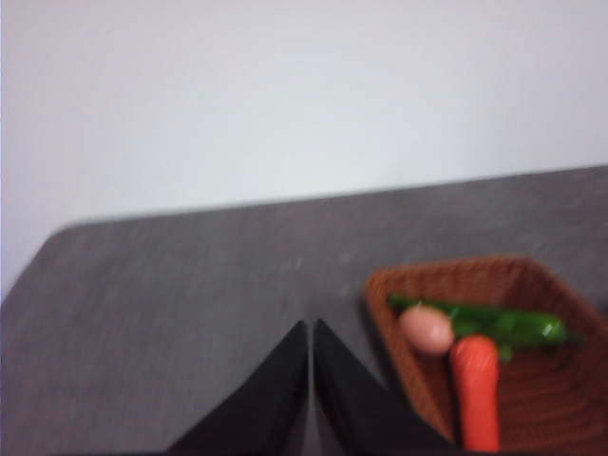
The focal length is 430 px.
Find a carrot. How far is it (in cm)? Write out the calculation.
Pixel: (473, 355)
Endpoints: (457, 393), (496, 392)
Apparent size = √((496 - 457)² + (393 - 392)²) = 39 px
Actual size ≈ 3.1 cm
Depth = focal length · actual size / apparent size = 430 · 3.1 / 39 = 34.2 cm
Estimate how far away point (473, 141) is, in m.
0.76
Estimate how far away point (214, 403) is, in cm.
40.7
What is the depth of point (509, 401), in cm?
37.8
